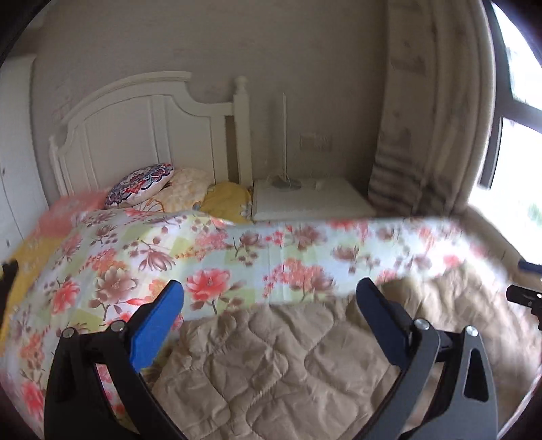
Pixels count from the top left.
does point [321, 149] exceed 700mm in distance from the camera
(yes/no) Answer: yes
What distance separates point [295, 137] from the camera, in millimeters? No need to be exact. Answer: Somewhere near 1009mm.
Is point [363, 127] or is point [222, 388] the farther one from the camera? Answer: Farther: point [363, 127]
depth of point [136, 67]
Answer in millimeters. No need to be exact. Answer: Depth: 723mm.
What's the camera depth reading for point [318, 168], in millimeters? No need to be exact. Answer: I'd say 1099mm.
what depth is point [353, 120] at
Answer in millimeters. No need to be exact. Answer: That's 969mm.
